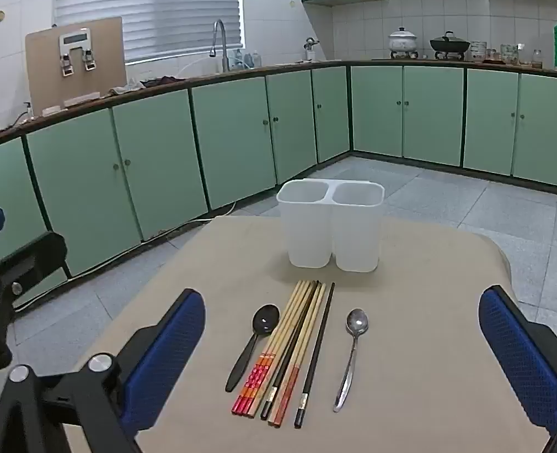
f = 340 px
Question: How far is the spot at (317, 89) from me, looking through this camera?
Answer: The depth is 2.22 metres.

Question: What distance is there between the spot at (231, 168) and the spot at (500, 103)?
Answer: I'd say 1.70 metres.

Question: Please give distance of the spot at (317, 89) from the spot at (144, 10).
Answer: About 1.34 metres.

